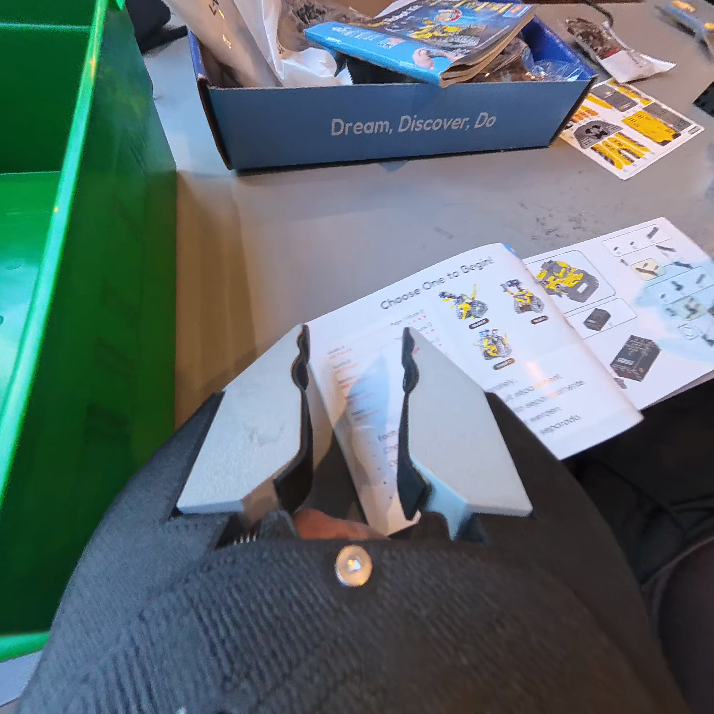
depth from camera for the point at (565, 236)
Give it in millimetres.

Roughly 255 mm.

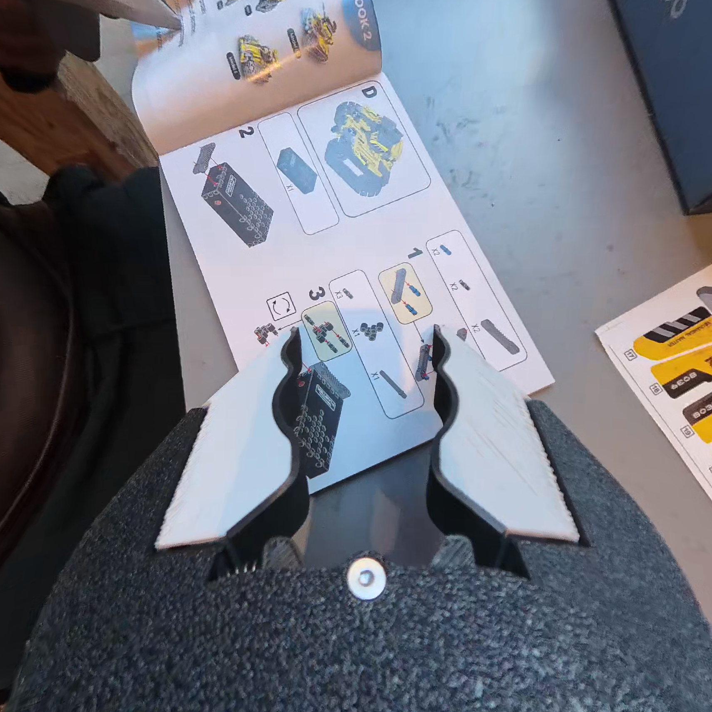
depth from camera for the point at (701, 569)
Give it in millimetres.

Roughly 126 mm.

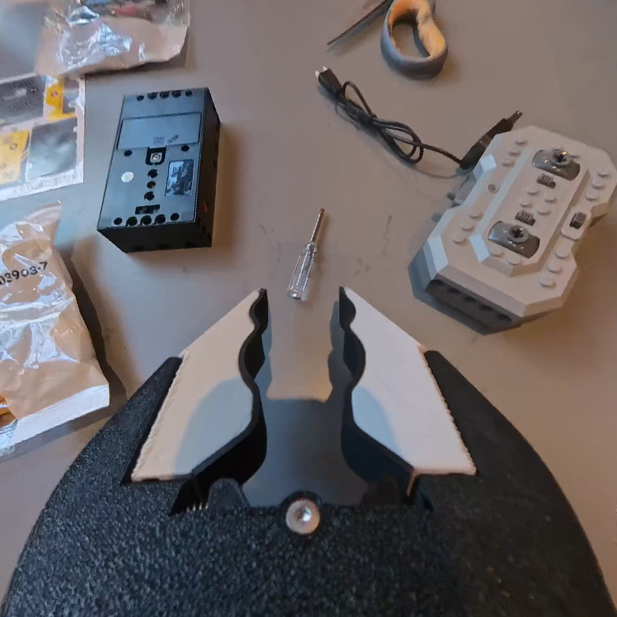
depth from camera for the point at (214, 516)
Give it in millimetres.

Roughly 49 mm.

